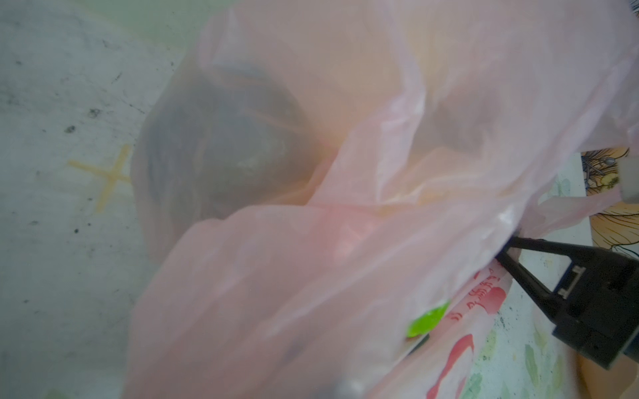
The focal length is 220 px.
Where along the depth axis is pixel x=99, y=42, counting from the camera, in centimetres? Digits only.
11.3
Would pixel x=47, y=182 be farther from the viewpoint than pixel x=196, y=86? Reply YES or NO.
NO
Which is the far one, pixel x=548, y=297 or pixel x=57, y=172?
pixel x=548, y=297
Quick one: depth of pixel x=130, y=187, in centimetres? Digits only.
11.2
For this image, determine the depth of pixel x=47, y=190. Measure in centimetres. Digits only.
9.8
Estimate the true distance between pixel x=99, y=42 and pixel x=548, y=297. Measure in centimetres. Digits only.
34.1
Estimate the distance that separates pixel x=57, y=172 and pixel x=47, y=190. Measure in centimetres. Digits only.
0.8
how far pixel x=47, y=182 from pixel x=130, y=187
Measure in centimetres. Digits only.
2.9
